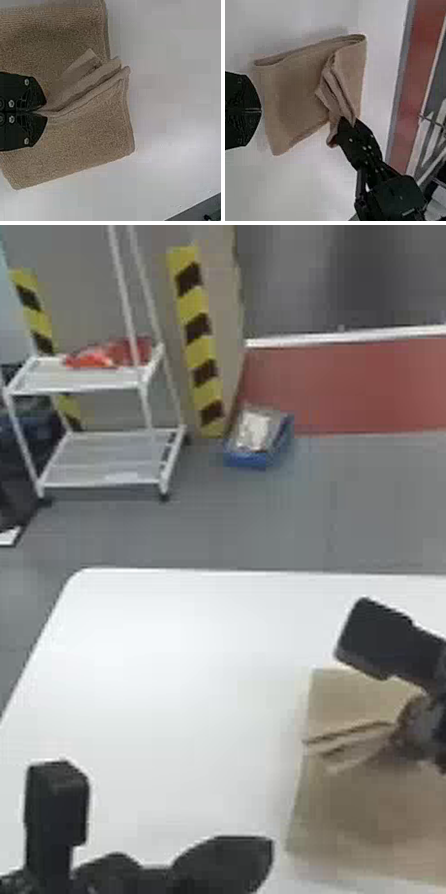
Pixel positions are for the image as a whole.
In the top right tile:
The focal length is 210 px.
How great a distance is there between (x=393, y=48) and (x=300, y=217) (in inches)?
21.30

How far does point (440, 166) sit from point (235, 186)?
9.436m

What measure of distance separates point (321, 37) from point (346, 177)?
1.620 ft

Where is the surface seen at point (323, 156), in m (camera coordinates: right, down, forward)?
(-0.032, 0.122, 0.555)

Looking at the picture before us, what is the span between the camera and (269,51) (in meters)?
0.320

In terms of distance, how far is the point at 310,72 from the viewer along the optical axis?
14.19 inches

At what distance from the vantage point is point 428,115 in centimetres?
414.5

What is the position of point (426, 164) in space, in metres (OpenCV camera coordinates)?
(2.650, 1.577, 6.180)

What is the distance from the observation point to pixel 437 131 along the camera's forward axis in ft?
17.548

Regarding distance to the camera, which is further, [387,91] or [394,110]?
[394,110]

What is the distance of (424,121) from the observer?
4139 millimetres

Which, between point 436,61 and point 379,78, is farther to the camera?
point 436,61

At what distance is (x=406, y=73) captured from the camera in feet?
8.523

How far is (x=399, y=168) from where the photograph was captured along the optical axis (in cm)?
431.6

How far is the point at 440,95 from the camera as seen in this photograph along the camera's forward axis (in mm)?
4144

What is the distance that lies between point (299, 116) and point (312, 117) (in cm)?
3.2

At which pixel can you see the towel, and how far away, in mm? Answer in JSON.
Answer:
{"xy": [295, 92], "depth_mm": 359}

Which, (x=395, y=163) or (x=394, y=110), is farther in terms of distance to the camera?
(x=395, y=163)
